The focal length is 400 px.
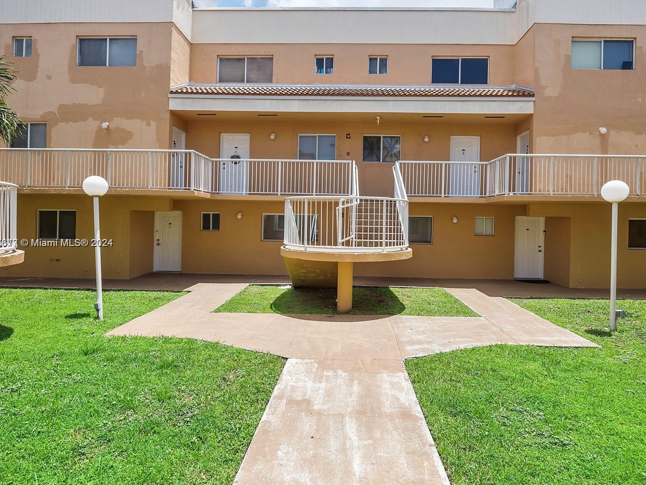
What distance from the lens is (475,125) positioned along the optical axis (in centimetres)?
1370

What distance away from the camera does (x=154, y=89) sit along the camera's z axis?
13.3 metres

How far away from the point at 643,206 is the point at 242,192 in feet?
42.0

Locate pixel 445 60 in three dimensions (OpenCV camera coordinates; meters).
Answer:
(4.48, -6.63, 14.62)

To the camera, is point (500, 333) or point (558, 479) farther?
point (500, 333)

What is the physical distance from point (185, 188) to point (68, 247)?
487 cm

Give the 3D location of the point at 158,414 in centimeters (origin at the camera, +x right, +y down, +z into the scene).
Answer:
(-162, 170, 403)

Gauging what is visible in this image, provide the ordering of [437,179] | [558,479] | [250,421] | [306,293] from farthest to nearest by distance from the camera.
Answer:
[437,179]
[306,293]
[250,421]
[558,479]

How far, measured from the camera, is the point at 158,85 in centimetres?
1325

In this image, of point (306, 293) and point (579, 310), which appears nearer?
point (579, 310)

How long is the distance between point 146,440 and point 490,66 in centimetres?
1541

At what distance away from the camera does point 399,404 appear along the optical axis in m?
4.33

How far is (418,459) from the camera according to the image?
133 inches

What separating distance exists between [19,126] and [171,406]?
45.3 feet

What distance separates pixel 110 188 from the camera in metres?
12.0

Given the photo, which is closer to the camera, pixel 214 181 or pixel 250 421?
pixel 250 421

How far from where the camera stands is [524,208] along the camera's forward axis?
13378mm

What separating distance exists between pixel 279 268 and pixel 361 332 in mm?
7192

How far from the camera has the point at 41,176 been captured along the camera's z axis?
503 inches

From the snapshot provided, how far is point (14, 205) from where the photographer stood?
6539 mm

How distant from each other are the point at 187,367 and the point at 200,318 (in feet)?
9.33

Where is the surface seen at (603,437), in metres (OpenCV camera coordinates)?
(2.55, 1.77, 3.59)

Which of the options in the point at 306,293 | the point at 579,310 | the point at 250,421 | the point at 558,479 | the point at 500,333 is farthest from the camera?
the point at 306,293
